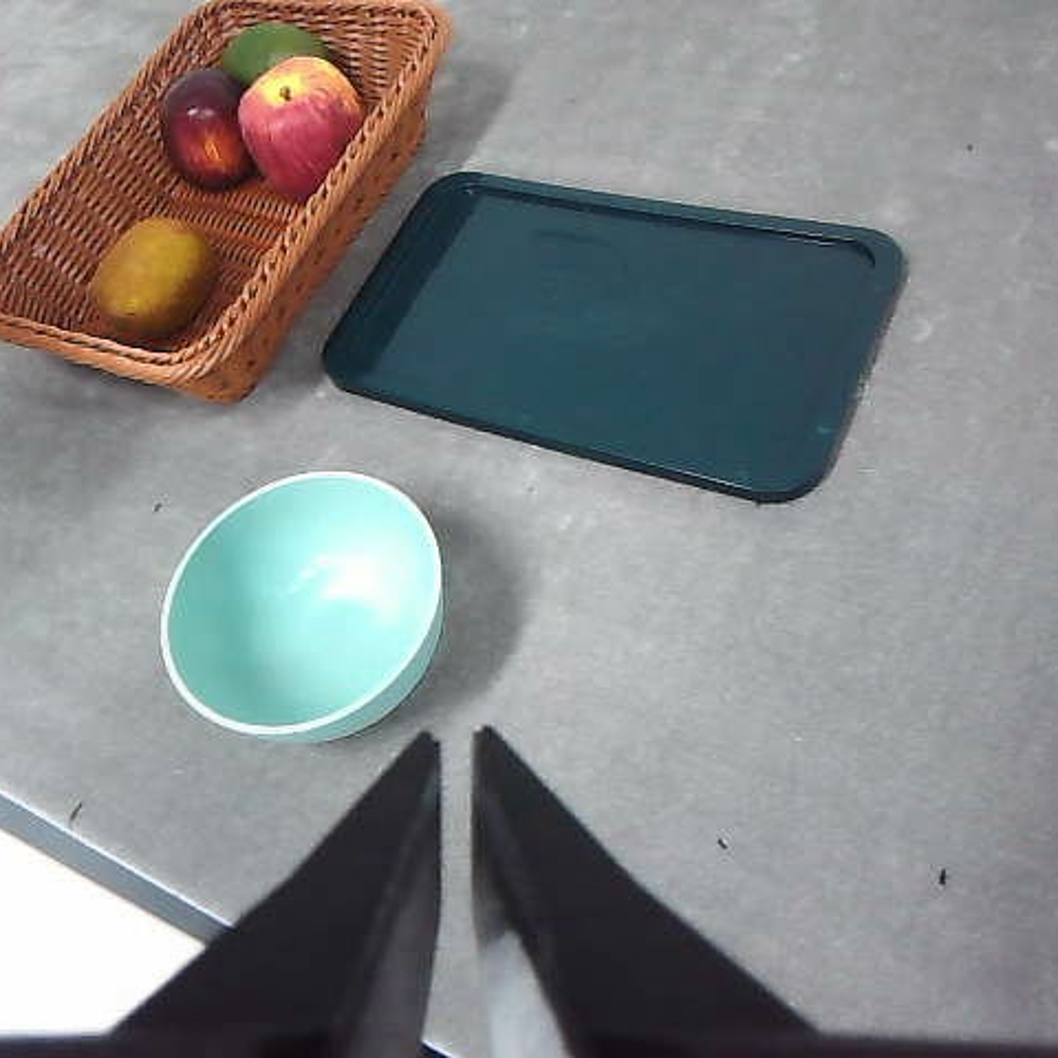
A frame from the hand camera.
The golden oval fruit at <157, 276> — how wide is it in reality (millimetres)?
The golden oval fruit at <157, 276> measures 73 millimetres across.
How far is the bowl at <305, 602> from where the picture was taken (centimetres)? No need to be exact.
The depth of the bowl at <305, 602> is 46 centimetres.
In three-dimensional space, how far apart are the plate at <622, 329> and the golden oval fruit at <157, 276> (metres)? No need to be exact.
The golden oval fruit at <157, 276> lies at a distance from the plate at <622, 329> of about 0.25 metres.
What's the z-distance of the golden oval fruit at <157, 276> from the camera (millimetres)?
Seen from the camera, the golden oval fruit at <157, 276> lies at a depth of 539 millimetres.
